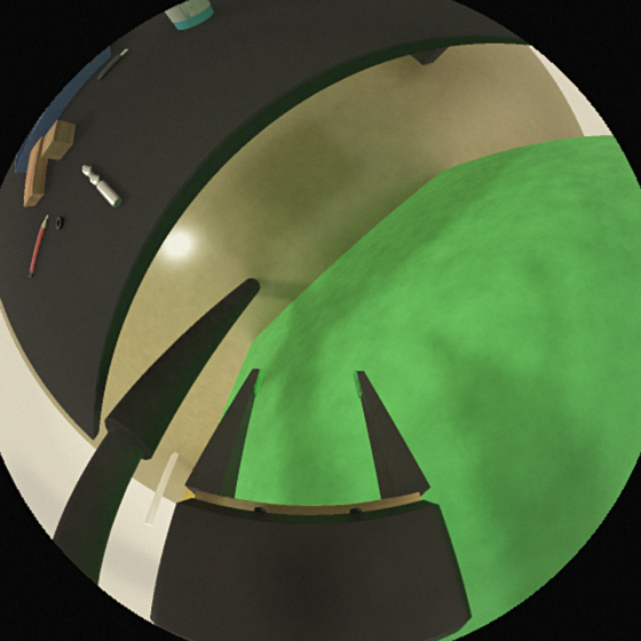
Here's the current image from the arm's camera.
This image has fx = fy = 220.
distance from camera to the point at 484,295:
212 mm
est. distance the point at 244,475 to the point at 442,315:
416 mm
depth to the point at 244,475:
301 mm
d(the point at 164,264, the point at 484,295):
1311 mm
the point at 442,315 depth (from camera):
254 mm
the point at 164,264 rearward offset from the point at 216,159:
822 mm
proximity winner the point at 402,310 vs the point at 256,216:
the point at 402,310
